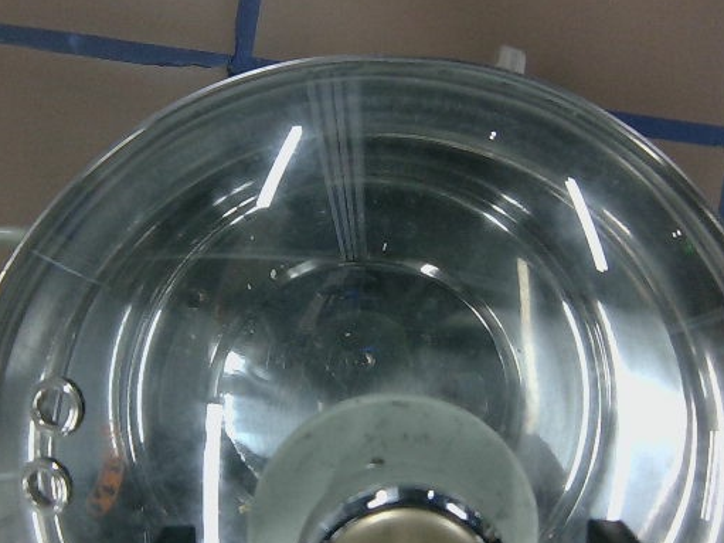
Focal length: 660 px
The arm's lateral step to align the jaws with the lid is 46mm left.
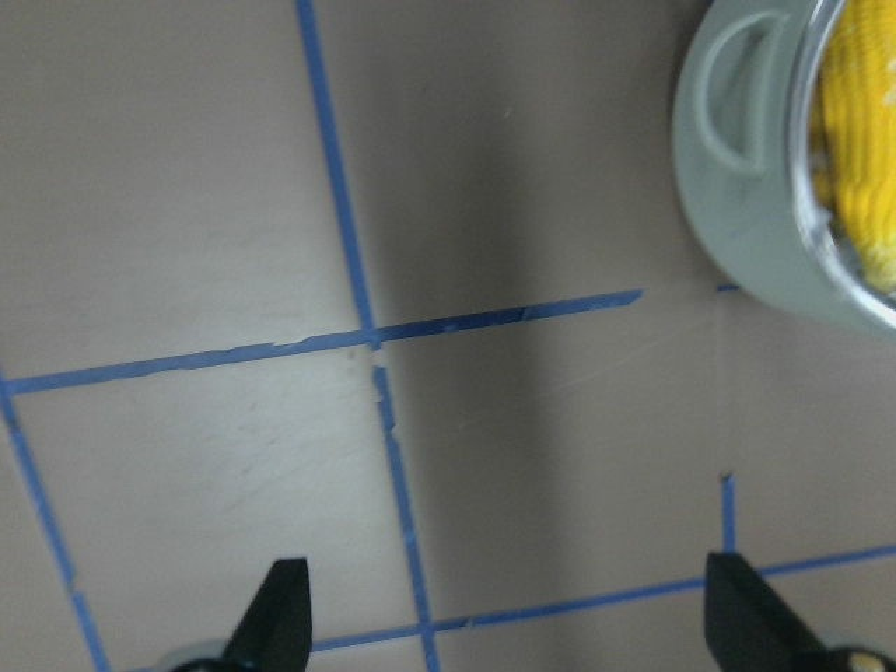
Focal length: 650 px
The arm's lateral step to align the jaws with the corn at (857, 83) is 188mm right.
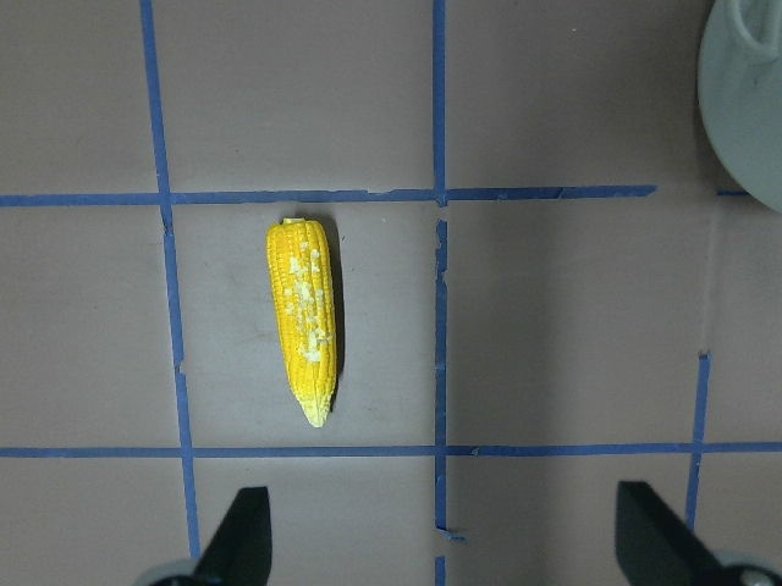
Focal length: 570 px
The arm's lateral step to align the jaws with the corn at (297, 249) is 92mm left.
